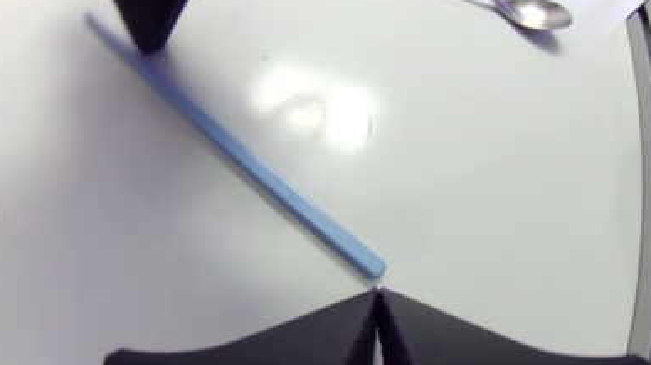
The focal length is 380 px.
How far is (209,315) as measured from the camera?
0.113 meters

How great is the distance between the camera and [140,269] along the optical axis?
115 mm

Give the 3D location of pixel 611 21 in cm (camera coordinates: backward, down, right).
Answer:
(-20.1, -12.3, 20.2)

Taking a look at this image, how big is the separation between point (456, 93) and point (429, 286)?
8.3 centimetres

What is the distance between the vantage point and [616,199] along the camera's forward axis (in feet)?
0.480

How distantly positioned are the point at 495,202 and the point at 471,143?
1.02 inches

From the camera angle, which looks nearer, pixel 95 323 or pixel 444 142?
pixel 95 323

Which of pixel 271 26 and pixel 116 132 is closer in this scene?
pixel 116 132

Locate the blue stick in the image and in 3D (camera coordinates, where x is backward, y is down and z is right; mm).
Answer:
(227, 138), at (-134, -16, -35)

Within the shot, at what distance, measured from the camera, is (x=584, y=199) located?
0.471 feet

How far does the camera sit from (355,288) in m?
0.121

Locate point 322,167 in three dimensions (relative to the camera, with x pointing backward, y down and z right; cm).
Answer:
(-13.5, -0.5, -0.1)

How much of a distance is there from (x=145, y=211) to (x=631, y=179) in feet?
0.734

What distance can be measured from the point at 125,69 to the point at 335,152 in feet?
0.315

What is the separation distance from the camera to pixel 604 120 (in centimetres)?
16.3

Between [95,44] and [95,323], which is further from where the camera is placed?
[95,44]

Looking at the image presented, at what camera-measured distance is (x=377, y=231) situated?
0.129 metres

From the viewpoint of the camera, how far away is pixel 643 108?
0.551 ft
